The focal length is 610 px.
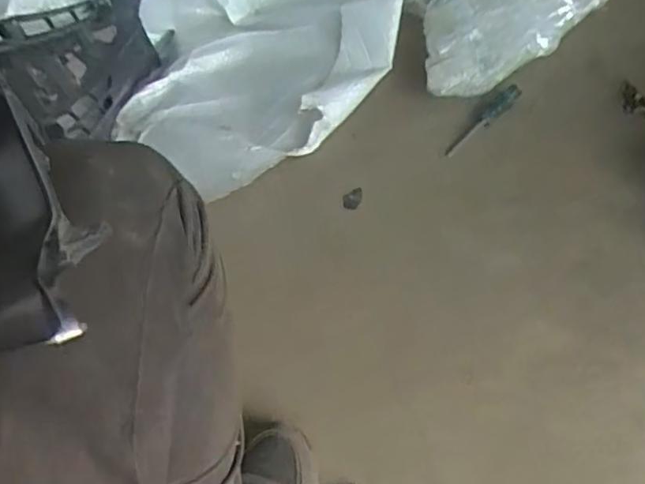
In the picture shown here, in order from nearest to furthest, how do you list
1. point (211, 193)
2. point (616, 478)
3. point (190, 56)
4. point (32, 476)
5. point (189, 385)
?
point (32, 476) → point (189, 385) → point (616, 478) → point (211, 193) → point (190, 56)

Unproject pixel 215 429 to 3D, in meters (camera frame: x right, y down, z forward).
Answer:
(-0.076, 0.134, 0.433)

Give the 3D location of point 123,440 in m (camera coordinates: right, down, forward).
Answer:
(-0.102, 0.102, 0.313)

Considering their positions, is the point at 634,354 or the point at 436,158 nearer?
the point at 634,354

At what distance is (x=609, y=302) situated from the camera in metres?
0.794

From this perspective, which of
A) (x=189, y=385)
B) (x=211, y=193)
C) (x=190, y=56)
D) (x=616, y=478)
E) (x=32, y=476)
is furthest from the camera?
(x=190, y=56)

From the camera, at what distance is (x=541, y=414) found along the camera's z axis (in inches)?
27.85

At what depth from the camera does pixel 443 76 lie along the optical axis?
104.0cm

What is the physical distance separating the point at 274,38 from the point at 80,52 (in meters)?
0.347

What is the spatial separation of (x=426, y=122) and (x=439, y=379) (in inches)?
17.84

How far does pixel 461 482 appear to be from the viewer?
672mm

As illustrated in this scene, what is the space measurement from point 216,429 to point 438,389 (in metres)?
0.381

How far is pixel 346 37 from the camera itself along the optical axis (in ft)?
3.676

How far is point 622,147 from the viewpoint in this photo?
0.970m

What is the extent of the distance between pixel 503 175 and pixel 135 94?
2.179ft

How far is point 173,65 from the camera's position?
1.119m

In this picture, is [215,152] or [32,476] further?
[215,152]

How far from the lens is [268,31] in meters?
1.188

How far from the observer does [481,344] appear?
2.526 feet

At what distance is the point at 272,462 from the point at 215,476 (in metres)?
0.198

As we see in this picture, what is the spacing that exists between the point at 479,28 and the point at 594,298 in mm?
535

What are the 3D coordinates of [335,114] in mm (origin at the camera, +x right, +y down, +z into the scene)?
(22, -211, 1009)

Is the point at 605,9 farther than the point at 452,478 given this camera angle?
Yes
